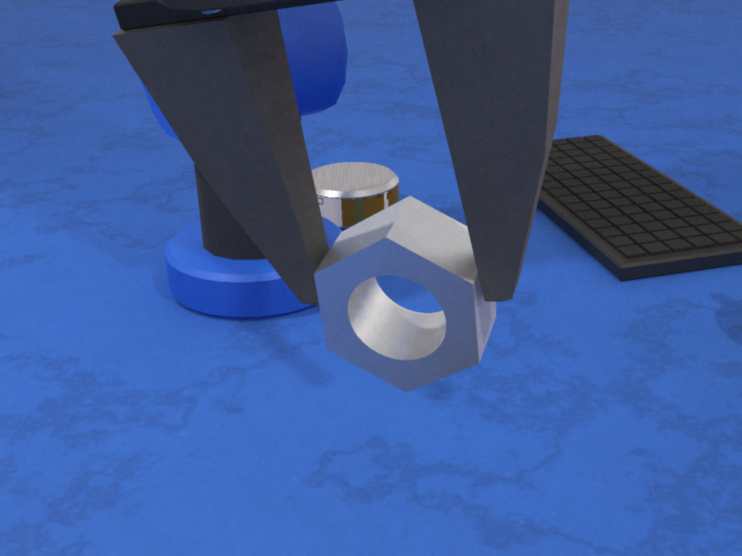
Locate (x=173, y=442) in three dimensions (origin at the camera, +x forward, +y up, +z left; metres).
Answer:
(0.575, -0.094, 0.112)

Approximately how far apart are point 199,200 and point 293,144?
1.637 feet

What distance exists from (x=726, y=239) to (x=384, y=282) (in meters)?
0.263

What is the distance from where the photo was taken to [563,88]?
1.254 meters

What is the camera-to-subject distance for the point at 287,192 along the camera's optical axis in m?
0.232

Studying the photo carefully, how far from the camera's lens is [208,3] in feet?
0.620

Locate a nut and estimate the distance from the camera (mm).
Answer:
(393, 328), 254 mm

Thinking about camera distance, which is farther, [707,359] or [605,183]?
[605,183]

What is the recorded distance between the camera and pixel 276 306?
27.79 inches

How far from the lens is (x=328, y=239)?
2.455 feet

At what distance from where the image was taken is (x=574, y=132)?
1.088 metres

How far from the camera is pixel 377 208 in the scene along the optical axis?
2.789 ft

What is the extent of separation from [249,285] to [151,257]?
6.10 inches

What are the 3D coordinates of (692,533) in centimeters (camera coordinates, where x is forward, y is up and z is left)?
(49.0, -12.4, -15.6)

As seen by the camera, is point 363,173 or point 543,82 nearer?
point 543,82

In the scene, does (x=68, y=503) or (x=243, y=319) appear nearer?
(x=68, y=503)

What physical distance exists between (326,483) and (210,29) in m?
0.364

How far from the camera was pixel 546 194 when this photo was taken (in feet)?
2.886
